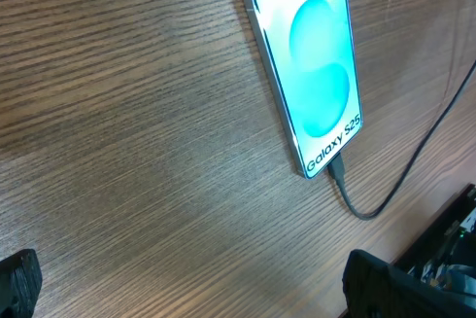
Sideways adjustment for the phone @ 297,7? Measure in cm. right 5.6 cm
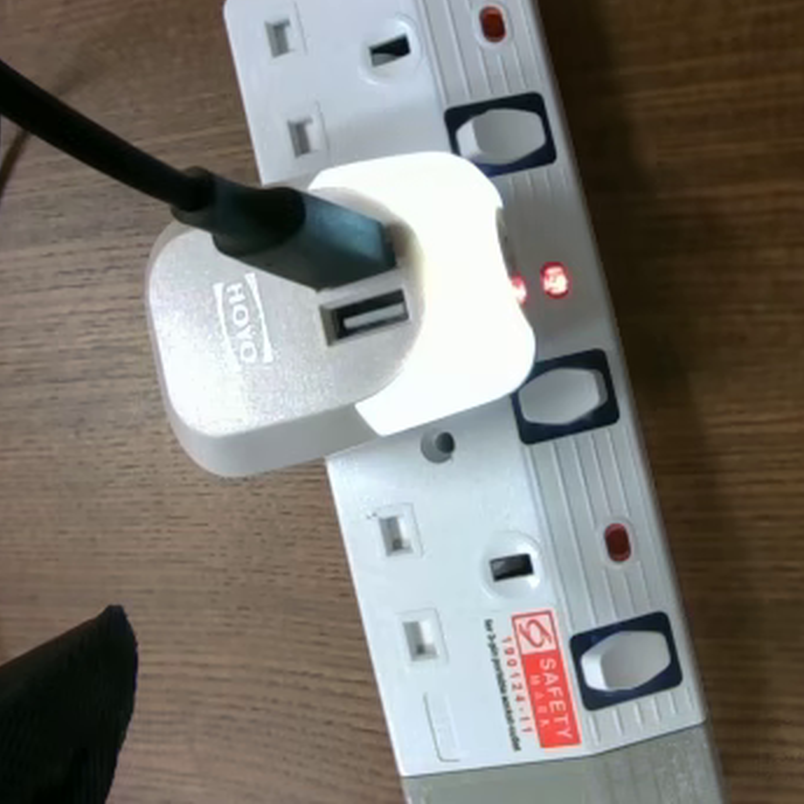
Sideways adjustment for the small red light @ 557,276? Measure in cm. right 1.1 cm
